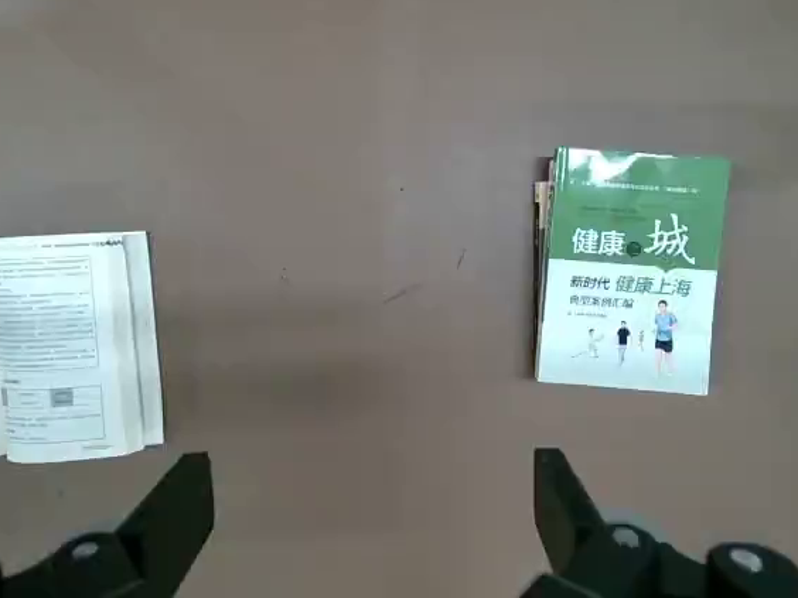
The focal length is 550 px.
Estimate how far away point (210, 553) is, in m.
0.616
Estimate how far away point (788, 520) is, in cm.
60.0
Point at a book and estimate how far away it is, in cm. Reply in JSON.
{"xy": [55, 335], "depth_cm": 57.1}
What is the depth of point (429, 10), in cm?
58.2
